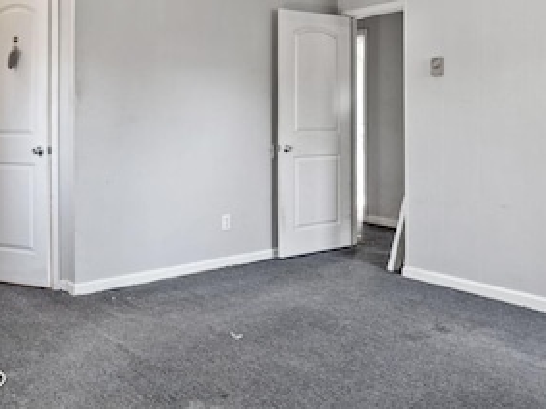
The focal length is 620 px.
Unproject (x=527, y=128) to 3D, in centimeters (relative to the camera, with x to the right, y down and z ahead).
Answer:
(156, -46, 364)

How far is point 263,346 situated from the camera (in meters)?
3.20

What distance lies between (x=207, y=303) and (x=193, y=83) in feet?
5.37

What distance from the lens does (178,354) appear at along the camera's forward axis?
313 centimetres

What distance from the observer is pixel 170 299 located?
4048 millimetres

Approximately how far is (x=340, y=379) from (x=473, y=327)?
1032 mm

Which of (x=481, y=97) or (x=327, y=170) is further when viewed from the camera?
(x=327, y=170)

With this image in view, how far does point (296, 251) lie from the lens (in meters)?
5.18

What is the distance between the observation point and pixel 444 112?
161 inches

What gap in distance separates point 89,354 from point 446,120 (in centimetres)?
259

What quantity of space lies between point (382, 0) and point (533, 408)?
11.1 feet

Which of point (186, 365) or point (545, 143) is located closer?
point (186, 365)

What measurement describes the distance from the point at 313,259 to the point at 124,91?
6.53ft

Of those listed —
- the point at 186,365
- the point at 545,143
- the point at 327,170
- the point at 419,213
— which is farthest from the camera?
the point at 327,170

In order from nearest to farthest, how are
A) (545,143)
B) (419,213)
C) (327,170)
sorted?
1. (545,143)
2. (419,213)
3. (327,170)

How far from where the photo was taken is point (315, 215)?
526 cm

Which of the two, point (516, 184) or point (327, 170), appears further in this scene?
point (327, 170)

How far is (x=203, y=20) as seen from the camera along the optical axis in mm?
4562

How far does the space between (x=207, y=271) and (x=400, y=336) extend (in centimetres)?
185

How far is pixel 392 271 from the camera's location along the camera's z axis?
466 cm

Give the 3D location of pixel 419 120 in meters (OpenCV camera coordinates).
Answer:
(1.04, -0.60, 4.28)

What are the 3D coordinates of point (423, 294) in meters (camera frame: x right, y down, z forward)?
(0.99, 0.57, 4.06)

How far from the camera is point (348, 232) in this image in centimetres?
549
